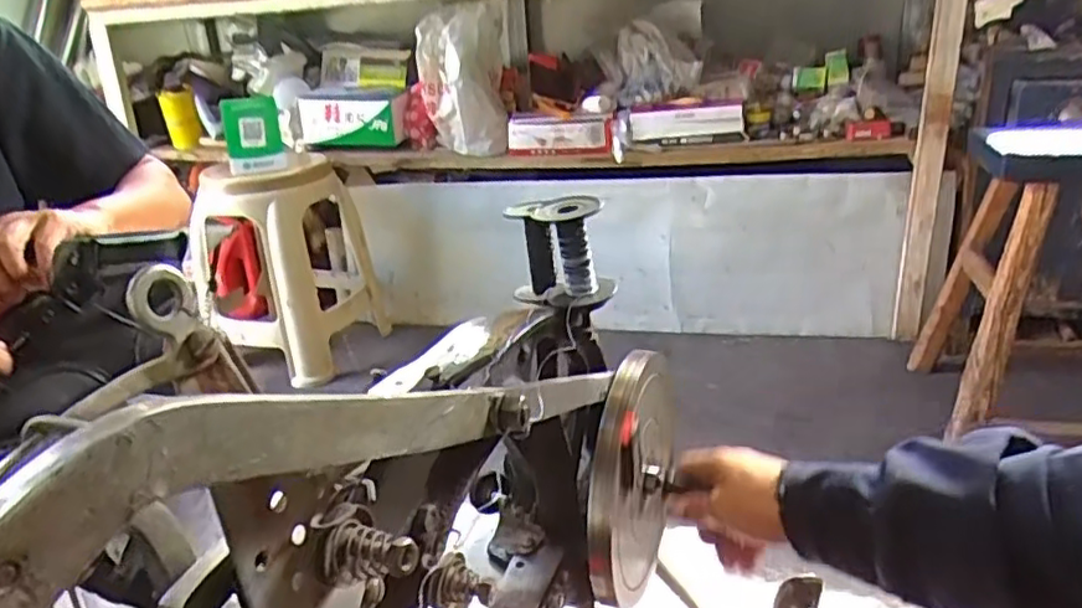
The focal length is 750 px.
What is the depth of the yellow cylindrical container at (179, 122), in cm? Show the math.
Edge pixels: (173, 89), (190, 150)
True span: about 13.7 cm
Span in pixels = sqrt((190 - 173)^2 + (150 - 89)^2) = 63 px
Distance from the camera = focal length * true span / span in pixels = 750 * 13.7 / 63 = 163.1 cm
